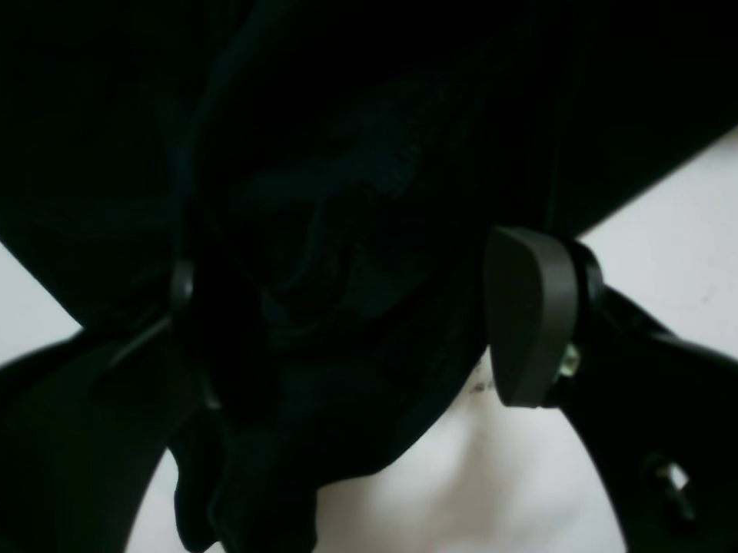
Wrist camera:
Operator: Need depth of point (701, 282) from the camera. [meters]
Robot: 0.14 m.
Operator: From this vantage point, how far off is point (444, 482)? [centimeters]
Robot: 19 cm.
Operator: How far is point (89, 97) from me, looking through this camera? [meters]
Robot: 0.15 m.
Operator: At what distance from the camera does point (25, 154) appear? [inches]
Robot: 6 in.
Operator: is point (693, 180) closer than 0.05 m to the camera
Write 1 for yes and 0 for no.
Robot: 0
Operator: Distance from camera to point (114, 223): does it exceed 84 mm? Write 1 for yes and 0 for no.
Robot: 1
